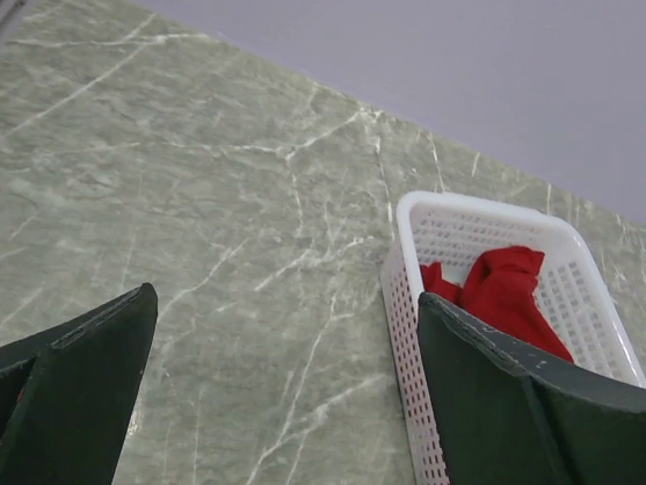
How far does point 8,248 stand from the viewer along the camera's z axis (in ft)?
1.19

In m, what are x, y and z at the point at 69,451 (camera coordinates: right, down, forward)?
(-0.054, 0.045, 0.093)

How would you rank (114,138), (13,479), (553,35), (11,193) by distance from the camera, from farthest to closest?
1. (553,35)
2. (114,138)
3. (11,193)
4. (13,479)

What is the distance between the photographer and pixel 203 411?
372 millimetres

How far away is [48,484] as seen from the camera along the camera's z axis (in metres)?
0.09

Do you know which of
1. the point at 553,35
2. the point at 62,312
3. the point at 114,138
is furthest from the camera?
the point at 553,35

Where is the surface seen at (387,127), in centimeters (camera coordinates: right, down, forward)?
(9.3, -16.6, 65.7)

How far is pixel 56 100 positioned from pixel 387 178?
39.5 cm

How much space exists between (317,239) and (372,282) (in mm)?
79

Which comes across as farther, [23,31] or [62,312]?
[23,31]

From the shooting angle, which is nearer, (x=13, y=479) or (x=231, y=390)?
(x=13, y=479)

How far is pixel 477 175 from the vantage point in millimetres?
696

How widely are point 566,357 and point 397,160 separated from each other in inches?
12.46

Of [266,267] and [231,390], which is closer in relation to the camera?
[231,390]

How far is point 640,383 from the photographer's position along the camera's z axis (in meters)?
0.46

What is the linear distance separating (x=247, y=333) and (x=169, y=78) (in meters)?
0.32

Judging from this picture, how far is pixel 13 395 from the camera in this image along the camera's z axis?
0.07 metres

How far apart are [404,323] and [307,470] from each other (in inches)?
6.32

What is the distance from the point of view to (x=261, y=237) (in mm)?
477

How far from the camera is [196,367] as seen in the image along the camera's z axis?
1.266ft

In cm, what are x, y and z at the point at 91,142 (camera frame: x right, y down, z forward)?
(-23.2, -10.0, 44.2)

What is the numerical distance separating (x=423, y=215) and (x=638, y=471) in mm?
421

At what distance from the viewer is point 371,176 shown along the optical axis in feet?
1.95
